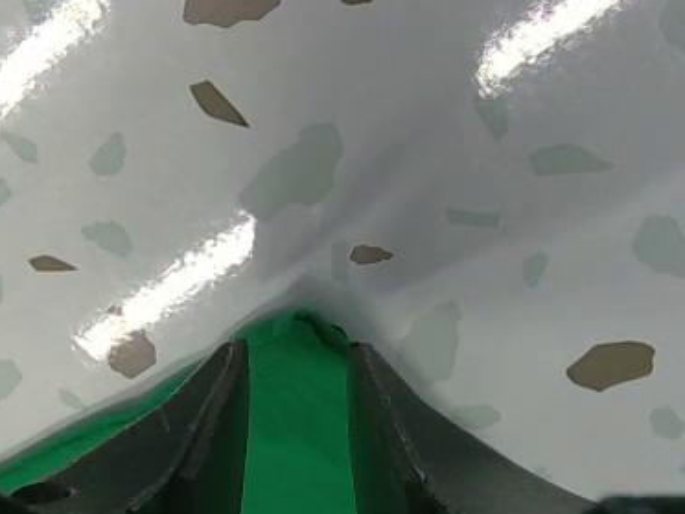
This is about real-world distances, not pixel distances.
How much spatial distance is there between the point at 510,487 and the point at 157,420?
0.049 m

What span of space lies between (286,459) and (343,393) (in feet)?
0.094

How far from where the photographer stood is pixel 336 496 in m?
0.195

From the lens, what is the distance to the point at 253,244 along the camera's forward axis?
155 mm

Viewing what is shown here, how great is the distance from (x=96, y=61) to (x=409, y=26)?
0.058 metres

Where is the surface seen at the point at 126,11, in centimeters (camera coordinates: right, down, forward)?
(-3.9, -4.4, 12.9)

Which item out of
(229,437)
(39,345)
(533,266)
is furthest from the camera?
(39,345)

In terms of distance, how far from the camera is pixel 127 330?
0.170 meters

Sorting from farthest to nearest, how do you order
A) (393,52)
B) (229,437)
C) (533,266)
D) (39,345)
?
(39,345) > (533,266) > (393,52) > (229,437)

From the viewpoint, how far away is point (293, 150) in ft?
0.467

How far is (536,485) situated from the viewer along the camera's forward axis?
79 millimetres

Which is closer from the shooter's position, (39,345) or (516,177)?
(516,177)

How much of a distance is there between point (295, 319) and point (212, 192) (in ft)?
0.117

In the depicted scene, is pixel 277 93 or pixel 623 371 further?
pixel 623 371

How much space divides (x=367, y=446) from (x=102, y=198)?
0.264 ft

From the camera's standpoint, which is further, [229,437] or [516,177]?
[516,177]

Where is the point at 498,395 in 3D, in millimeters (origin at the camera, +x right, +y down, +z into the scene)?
(37, 33, 174)

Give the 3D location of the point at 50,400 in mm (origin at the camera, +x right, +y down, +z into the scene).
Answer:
(-76, 38, 184)

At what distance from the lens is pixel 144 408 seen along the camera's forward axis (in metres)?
0.183

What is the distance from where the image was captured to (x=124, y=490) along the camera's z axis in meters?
0.074

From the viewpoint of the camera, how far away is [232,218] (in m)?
0.151

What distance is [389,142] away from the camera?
141 millimetres

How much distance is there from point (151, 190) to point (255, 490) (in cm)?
9.2
